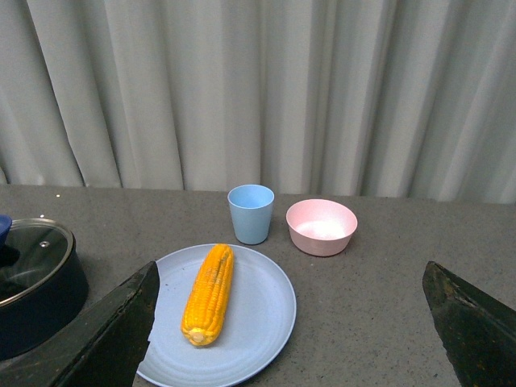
For alignment with the pot at (43, 284), is a rightward move of the end effector required? (Y/N)
Answer: N
Am I, at my fingertips, closer than 61 cm to the corn at (205, 310)? (Y/N)
Answer: Y
Depth to the pot at (43, 284), please. I need it in centimetres.
Answer: ~36.4 cm
